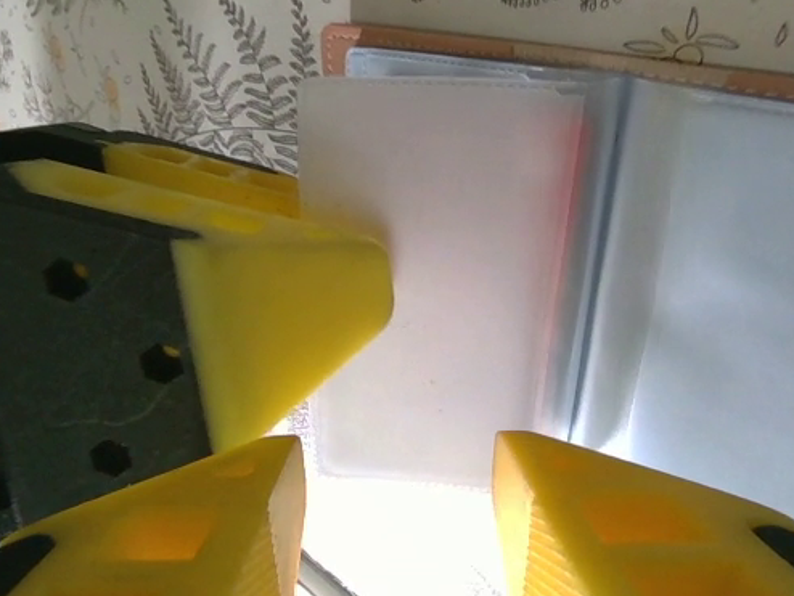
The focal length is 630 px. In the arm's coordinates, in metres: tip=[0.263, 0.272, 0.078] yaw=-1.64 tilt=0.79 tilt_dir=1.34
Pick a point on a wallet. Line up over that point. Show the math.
Wallet: pixel (646, 253)
Spot straight below the gripper: (586, 329)
Error right in the picture ≈ 0.011 m
Error up in the picture ≈ 0.020 m
Picture right, in the arm's axes = (cos(yaw), sin(yaw)) = (cos(-1.64), sin(-1.64)) = (-0.069, -0.998)
Picture up, in the arm's axes = (-sin(yaw), cos(yaw)) = (0.998, -0.069)
Move = error right × picture right + error up × picture up = 0.011 × (-0.069, -0.998) + 0.020 × (0.998, -0.069) = (0.019, -0.012) m
New position = tip + move = (0.263, 0.272) + (0.019, -0.012) = (0.282, 0.260) m
Distance to move = √(0.019² + (-0.012)²) = 0.022 m
Lined up already (within 0.02 m)? 0.022 ≥ 0.02, so no
